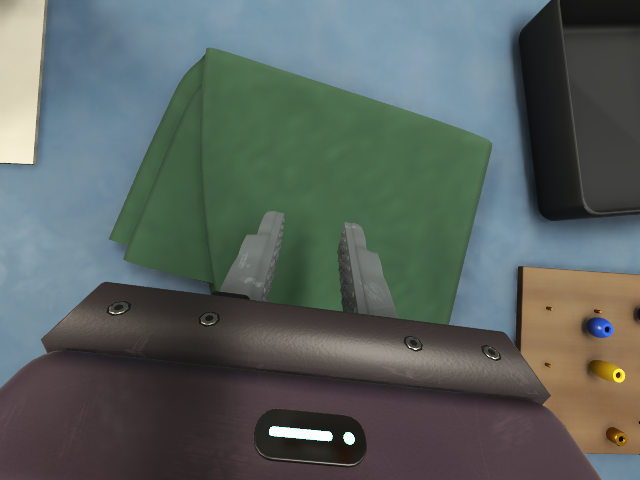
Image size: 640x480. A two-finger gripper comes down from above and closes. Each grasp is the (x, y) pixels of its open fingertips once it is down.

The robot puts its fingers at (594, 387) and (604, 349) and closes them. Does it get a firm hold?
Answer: Yes

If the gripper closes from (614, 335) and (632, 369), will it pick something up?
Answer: No

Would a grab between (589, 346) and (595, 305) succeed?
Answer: Yes

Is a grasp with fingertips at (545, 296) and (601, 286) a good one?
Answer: No

